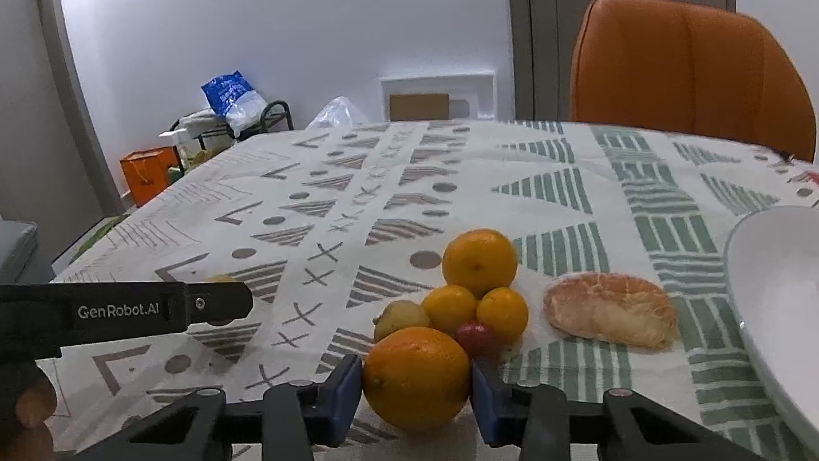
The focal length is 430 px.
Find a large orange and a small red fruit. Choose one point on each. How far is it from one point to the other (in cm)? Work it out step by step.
Large orange: at (416, 377), depth ≈ 12.3 cm
Small red fruit: at (476, 337), depth ≈ 17.9 cm
Gap across the image ≈ 2.5 cm
Depth gap = 17.9 − 12.3 = 5.6 cm
Total distance = √(gap across the image² + depth gap²) = √(2.5² + 5.6²) = 6.1 cm
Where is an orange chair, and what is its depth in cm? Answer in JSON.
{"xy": [692, 67], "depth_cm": 55.4}
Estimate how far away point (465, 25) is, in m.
1.417
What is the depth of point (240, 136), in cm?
173.5
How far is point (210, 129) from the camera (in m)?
1.796
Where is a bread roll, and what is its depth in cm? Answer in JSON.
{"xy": [609, 311], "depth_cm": 18.7}
